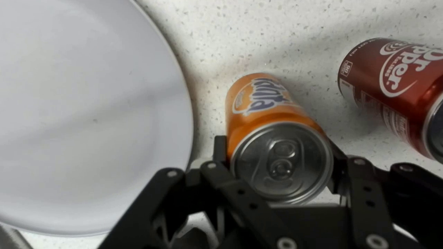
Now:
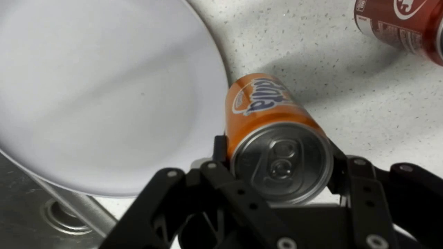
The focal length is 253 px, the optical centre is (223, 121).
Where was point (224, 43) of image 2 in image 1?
[197, 82]
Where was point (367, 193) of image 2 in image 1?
on the gripper
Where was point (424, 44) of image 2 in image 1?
[408, 129]
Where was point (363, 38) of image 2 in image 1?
[344, 102]
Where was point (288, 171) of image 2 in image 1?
moved
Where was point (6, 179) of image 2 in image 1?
out of view
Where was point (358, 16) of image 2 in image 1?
[341, 79]
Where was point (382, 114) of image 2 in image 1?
hidden
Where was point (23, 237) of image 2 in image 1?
out of view
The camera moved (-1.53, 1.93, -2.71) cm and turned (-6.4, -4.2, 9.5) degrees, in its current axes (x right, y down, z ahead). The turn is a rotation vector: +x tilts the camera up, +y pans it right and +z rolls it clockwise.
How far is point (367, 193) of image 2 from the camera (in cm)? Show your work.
Same point in image 1: it moves with the camera, so can't triangulate
Depth by eye ≈ 8.9 cm
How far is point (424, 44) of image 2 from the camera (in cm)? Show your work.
Same point in image 1: (408, 129)
Lens distortion: small
Corrected for the turn = (408, 129) rotated by (6.4, 4.2, -9.5) degrees = (436, 66)
Shift in y = 66 - 44 = 22 px
Pixels from centre = 66 - 121 = -55 px
Depth = (focal length * move down - pixels from centre * move ahead) / shift = (253 * 1.93 - (-55) * (-2.71)) / 22 = (488.29 - 149.05) / 22 = 339.24 / 22 = 15.4 cm
